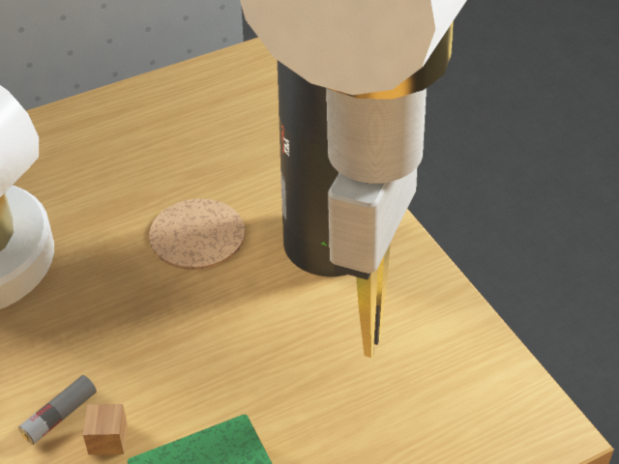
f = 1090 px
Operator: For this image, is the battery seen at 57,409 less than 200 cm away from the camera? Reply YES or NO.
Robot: YES
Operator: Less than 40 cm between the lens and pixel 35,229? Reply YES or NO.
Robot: NO
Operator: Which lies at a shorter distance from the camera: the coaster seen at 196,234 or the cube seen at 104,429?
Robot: the cube
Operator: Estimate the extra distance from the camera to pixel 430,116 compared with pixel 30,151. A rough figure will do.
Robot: 151 cm
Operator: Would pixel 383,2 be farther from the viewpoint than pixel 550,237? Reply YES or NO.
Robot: NO
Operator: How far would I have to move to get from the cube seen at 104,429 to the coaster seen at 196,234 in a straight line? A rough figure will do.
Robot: 24 cm
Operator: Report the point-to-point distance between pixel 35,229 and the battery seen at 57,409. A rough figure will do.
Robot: 19 cm
